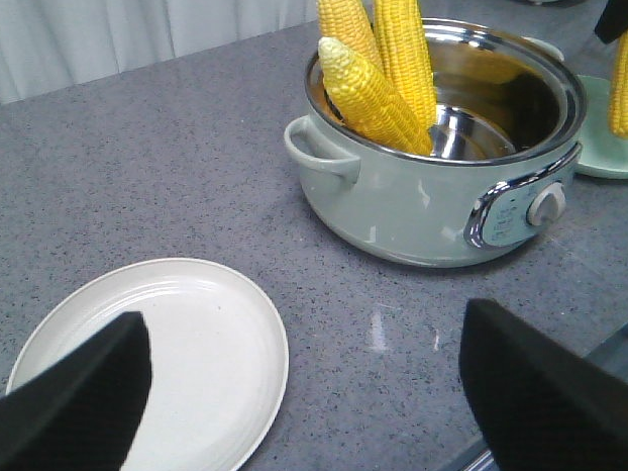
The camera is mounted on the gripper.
Q1. Tell me which of the spot at pixel x=408, y=67 and the spot at pixel x=262, y=460 is more distant from the lens. Reply in plain English.
A1. Farther: the spot at pixel x=408, y=67

Q2. In this image, which is closer: the spot at pixel x=49, y=26 or the spot at pixel x=568, y=427? Reply in plain English.
A2. The spot at pixel x=568, y=427 is the nearer one.

Q3. Distance to the spot at pixel x=573, y=35 exceeds distance to the spot at pixel x=353, y=159 by how much, in cm? A rough figure will do. Reply in plain English.
A3. The spot at pixel x=573, y=35 is 42 cm farther back.

Q4. How far into the scene is the spot at pixel x=489, y=404, counting from the camera, in cm? A rough figure will do. Reply in plain English.
A4. I'd estimate 11 cm.

